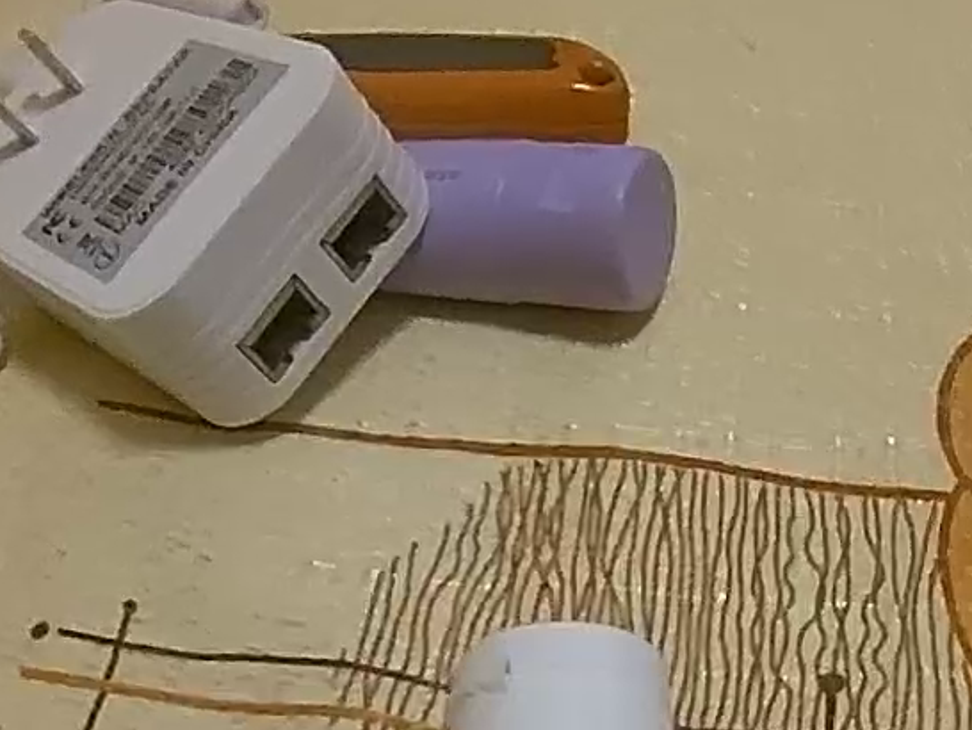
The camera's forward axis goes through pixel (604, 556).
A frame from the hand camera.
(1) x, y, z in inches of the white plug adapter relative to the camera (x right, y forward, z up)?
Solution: (-2.3, 7.7, 2.2)
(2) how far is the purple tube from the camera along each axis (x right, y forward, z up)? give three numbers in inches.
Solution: (-0.2, 8.6, 2.2)
